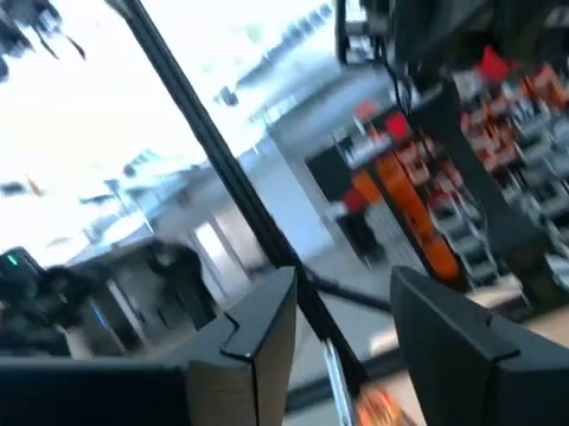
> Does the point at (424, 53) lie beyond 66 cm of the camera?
no
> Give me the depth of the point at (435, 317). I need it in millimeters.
75 mm
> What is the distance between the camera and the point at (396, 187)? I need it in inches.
104.9 in
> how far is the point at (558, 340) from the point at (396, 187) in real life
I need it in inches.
86.7 in
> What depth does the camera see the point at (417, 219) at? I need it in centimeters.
264.3 cm
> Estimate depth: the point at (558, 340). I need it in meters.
0.528 m
